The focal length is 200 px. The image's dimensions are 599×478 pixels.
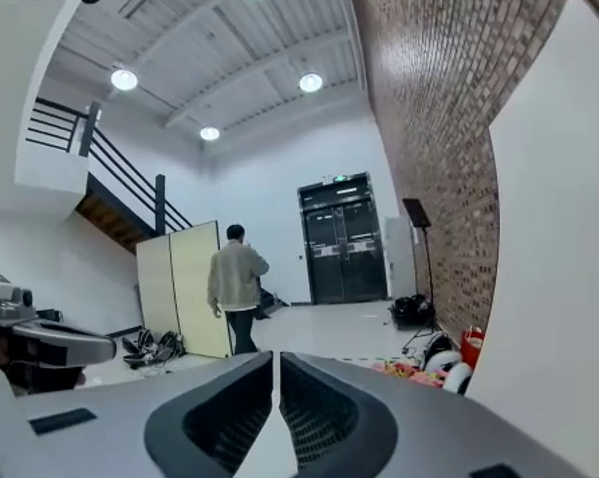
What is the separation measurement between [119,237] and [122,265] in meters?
0.632

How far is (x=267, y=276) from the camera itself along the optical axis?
5635 millimetres

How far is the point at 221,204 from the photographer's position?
20.539 feet

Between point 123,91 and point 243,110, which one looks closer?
point 123,91

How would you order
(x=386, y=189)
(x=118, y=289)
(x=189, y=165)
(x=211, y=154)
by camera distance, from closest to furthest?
1. (x=118, y=289)
2. (x=386, y=189)
3. (x=189, y=165)
4. (x=211, y=154)

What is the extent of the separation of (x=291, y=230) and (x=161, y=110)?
5.214m

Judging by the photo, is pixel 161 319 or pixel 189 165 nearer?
pixel 161 319

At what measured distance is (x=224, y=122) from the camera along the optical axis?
19.399 feet

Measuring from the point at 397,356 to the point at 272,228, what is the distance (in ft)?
14.863

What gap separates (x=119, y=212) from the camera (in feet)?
9.118

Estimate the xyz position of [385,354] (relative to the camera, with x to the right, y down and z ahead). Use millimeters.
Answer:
(1002, 1287, 2026)

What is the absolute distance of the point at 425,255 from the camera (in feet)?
9.744

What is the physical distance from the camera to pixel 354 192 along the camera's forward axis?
5202mm

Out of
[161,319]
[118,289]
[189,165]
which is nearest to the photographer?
[161,319]

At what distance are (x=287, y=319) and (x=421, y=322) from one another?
8.530ft

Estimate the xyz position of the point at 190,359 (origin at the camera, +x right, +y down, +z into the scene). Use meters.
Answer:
(-1.459, 1.639, 2.235)

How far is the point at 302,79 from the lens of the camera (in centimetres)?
407.6

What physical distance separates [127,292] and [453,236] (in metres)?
5.683

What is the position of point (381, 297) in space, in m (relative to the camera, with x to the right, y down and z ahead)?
(2.039, 1.427, 4.742)

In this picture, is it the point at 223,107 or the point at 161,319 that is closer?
the point at 161,319

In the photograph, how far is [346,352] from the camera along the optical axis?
2246 mm

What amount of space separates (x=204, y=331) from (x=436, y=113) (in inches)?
142.05

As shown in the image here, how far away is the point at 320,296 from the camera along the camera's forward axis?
5.238 meters
